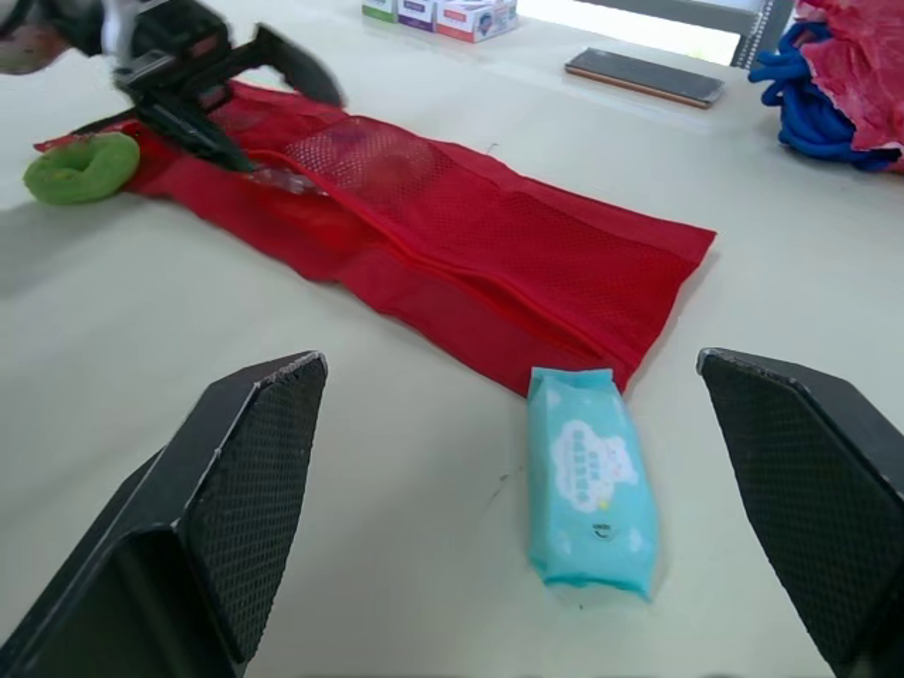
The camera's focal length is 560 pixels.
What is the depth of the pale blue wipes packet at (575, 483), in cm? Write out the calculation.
Real size ≈ 4.4 cm
Edges: (530, 483), (647, 483)
Apparent size = 647 - 530 = 117 px
Depth = focal length × real size / apparent size = 560 × 4.4 / 117 = 21.1 cm
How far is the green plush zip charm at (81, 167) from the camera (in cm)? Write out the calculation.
Real size ≈ 4.4 cm
Edges: (76, 140), (89, 201)
Apparent size = √((89 - 76)² + (201 - 140)²) = 62 px
Depth = focal length × real size / apparent size = 560 × 4.4 / 62 = 39.7 cm
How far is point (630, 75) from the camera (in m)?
0.572
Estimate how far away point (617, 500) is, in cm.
20.3
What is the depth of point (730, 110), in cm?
53.5
